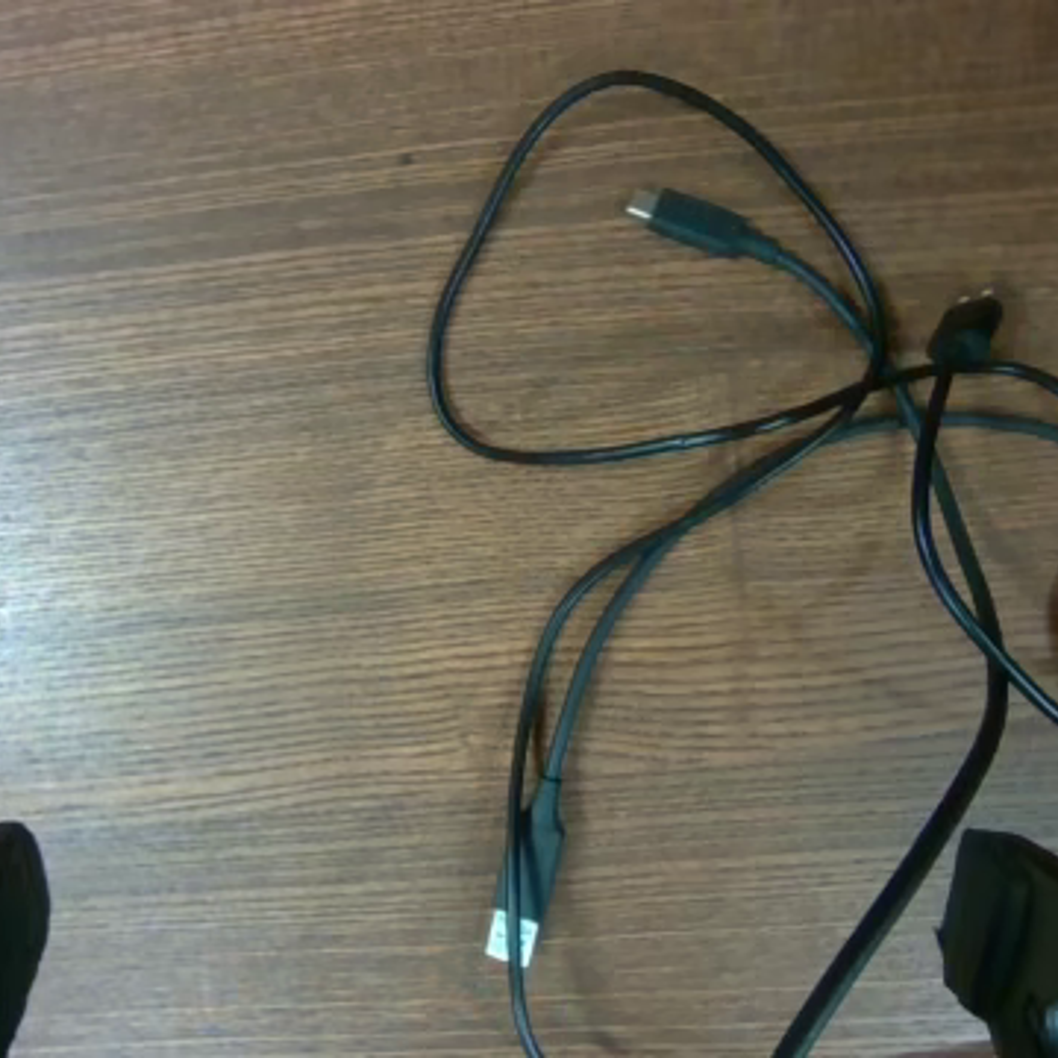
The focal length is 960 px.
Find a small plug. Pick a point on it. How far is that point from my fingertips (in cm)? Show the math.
Where the fingertips would meet: pixel (509, 876), depth ≈ 9.5 cm
Small plug: pixel (968, 324), depth ≈ 24.2 cm
Ahead = object depth − fingertip depth = 24.2 − 9.5 = 14.7 cm
Right of the fingertips ≈ 11.7 cm
Down from the fingertips ≈ -8.6 cm
Total distance = √(ahead² + right² + down²) = √(14.7² + 11.7² + (-8.6)²) = 20.7 cm
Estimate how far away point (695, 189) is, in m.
0.258
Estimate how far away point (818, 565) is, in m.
0.253
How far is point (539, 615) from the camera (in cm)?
25.5
